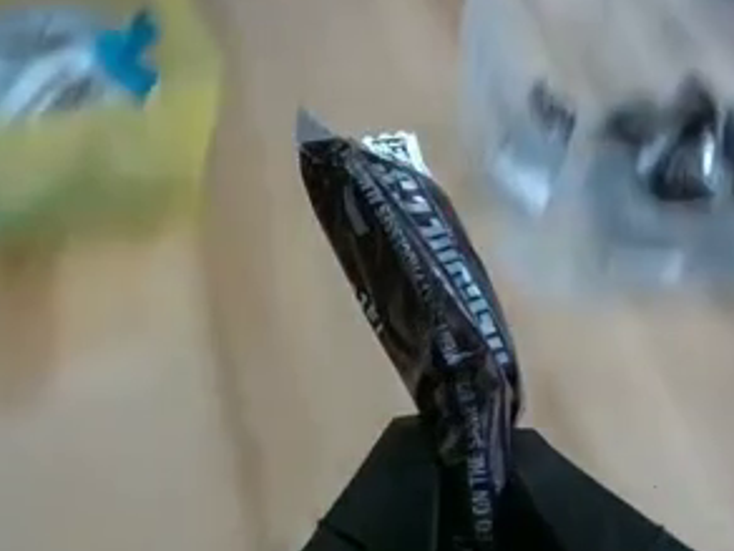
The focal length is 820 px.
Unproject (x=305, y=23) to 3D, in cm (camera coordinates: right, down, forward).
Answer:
(-3.1, -12.9, 43.5)

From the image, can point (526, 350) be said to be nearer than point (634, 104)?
Yes

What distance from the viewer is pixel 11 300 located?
0.990ft

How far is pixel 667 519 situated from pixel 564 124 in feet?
0.63

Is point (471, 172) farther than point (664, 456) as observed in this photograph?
Yes

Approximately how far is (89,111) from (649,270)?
226mm

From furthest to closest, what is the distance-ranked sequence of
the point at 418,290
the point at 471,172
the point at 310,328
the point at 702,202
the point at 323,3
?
the point at 323,3 → the point at 471,172 → the point at 702,202 → the point at 310,328 → the point at 418,290

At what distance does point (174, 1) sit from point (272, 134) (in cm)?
7.2

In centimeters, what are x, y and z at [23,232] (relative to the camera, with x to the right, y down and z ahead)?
(-12.8, -1.6, 31.5)

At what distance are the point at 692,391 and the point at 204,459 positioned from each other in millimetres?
187

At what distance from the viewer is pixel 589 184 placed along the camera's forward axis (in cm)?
37.1

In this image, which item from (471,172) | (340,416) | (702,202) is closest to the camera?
(340,416)

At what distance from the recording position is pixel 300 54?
1.373ft

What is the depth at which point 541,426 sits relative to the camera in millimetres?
293

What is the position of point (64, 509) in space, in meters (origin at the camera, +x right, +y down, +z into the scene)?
(-0.094, 0.073, 0.253)

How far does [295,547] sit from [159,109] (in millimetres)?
156

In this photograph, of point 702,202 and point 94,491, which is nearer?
point 94,491

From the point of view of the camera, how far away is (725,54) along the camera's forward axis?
46.8cm

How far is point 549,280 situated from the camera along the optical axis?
0.34m

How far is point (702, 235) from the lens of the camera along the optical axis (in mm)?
335

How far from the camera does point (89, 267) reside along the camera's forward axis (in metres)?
0.32

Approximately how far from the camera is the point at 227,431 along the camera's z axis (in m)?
0.28

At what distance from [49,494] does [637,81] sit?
0.35m
